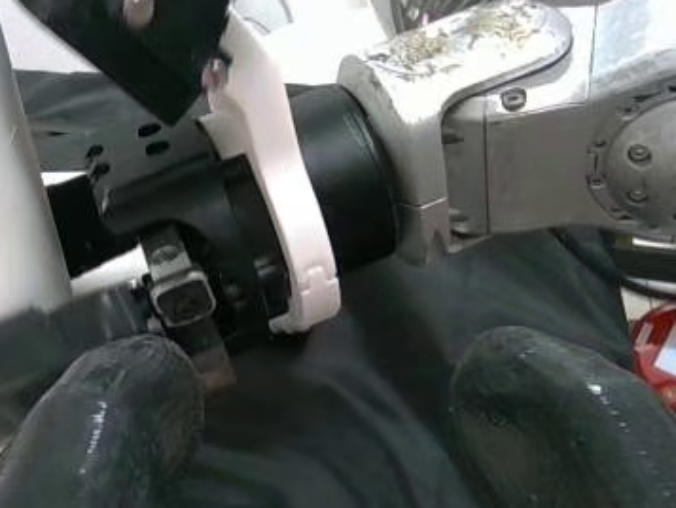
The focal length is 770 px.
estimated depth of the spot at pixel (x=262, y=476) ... 0.233 meters
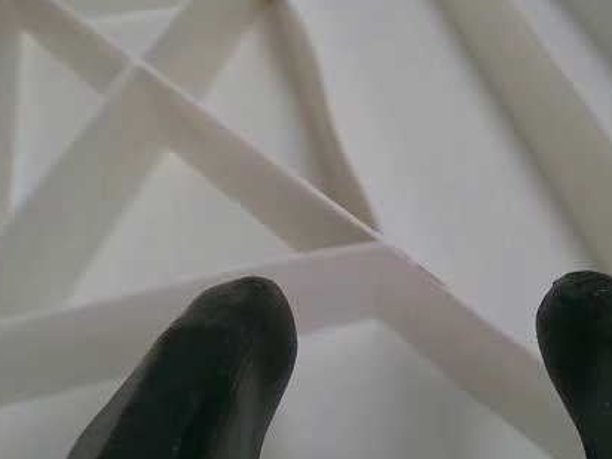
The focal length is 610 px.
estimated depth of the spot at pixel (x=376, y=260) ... 0.132 meters
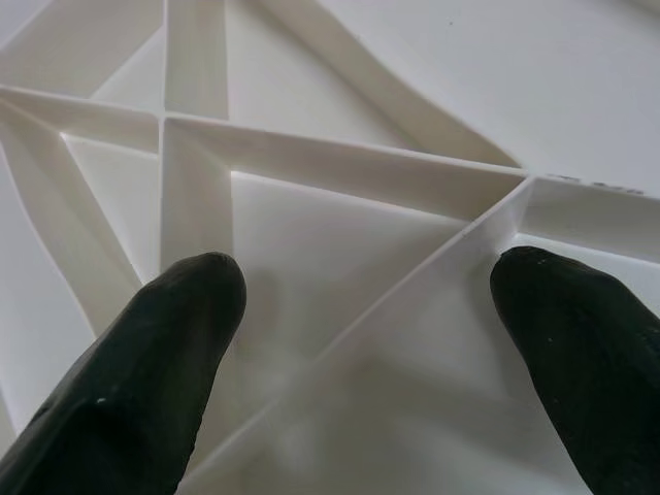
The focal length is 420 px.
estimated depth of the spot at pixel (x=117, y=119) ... 0.149 meters
